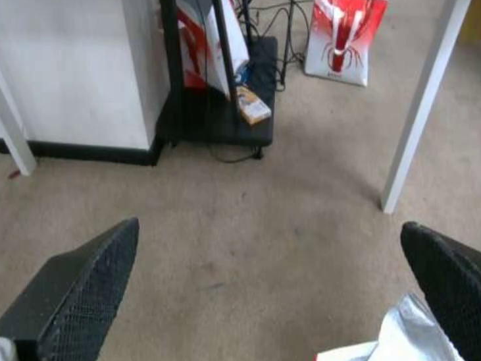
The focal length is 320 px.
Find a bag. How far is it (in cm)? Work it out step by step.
Position in the image: (349, 10)
Edge pixels: (311, 22), (374, 35)
Span in pixels = sqrt((374 - 311)^2 + (35 - 22)^2) = 64 px
Actual span ≈ 27.2 cm
Depth = focal length * actual span / span in pixels = 320 * 27.2 / 64 = 136.0 cm
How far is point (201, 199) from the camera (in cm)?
104.8
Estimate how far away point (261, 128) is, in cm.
114.9
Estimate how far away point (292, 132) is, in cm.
127.8
